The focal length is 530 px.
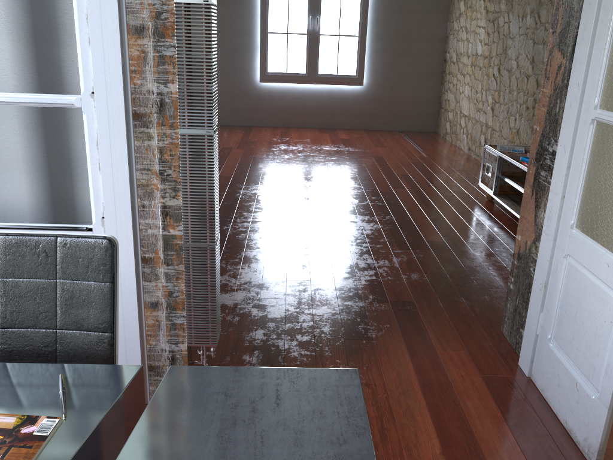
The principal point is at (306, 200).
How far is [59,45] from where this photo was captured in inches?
78.9

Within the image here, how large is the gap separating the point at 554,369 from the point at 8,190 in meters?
2.32

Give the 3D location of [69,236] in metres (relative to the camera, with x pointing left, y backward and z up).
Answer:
(0.57, -1.28, -0.09)

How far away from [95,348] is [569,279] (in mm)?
1704

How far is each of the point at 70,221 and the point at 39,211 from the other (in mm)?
131

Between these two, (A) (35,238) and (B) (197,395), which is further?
(A) (35,238)

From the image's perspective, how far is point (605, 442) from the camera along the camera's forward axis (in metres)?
1.82

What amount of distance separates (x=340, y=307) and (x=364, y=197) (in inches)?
82.6

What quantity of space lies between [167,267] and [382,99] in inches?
269

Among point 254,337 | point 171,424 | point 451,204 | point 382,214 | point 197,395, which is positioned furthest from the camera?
point 451,204

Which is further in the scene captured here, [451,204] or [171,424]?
[451,204]

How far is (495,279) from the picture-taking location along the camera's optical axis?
129 inches

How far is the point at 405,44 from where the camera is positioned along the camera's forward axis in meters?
8.01

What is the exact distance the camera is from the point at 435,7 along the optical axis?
25.8 ft

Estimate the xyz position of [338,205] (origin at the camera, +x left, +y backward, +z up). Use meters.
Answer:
(-0.28, -4.58, -0.05)

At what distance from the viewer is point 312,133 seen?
7.91 meters

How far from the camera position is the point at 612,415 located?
1786 mm

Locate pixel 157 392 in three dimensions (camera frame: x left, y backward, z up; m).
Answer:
(0.32, -1.13, -0.41)

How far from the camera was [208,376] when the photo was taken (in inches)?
46.8

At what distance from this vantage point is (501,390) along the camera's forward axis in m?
2.23

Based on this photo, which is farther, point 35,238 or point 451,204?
point 451,204

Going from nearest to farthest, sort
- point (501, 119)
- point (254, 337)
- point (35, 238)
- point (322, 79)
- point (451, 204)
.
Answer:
point (35, 238)
point (254, 337)
point (451, 204)
point (501, 119)
point (322, 79)

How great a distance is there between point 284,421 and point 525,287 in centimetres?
172
